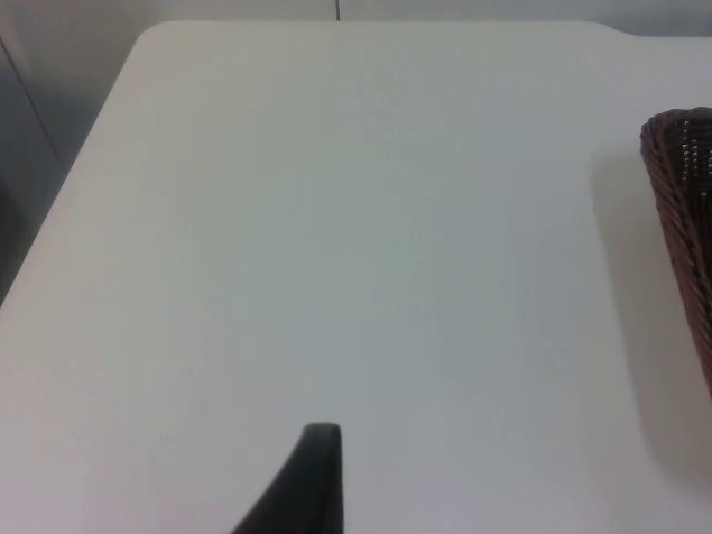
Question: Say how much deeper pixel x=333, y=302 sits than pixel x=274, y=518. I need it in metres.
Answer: 0.387

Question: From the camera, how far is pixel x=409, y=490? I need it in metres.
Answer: 0.404

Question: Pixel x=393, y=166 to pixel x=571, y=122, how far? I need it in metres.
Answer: 0.171

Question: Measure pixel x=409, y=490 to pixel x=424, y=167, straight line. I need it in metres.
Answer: 0.291

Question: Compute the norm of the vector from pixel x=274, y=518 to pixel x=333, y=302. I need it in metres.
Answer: 0.387

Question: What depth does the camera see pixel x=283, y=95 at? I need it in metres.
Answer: 0.673

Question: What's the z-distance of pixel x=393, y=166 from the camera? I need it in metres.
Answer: 0.597

